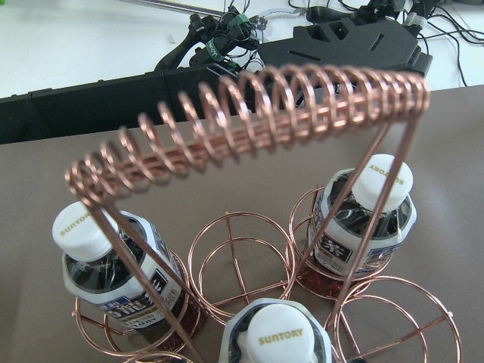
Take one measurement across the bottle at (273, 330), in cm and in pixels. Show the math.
True size: about 5.5 cm
Edges: (224, 330), (324, 330)
Apparent size = 324 - 224 = 100 px
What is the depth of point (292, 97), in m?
0.086
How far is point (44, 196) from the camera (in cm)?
45.4
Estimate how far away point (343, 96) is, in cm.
8.6
